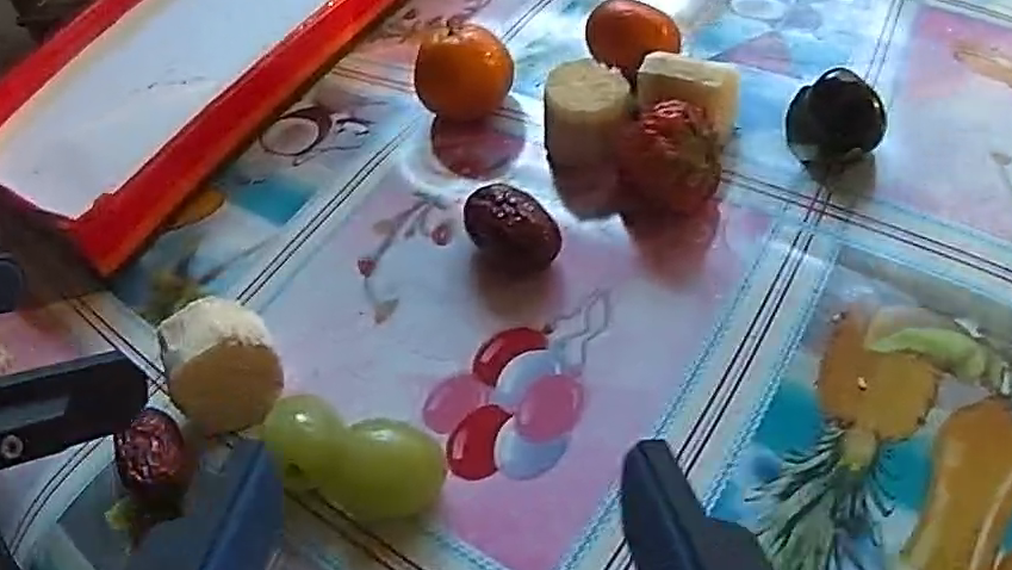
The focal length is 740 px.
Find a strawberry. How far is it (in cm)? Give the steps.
Location: (670, 146)
Edges: (668, 99), (668, 210)
Span in the image = 210 − 99 = 111 px
Actual span ≈ 3.1 cm
Depth = focal length × actual span ÷ span in the image = 740 × 3.1 ÷ 111 = 20.7 cm
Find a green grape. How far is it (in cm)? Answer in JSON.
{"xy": [306, 437], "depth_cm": 16.5}
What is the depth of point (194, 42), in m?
0.361
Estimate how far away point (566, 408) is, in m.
0.175
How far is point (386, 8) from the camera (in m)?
0.322
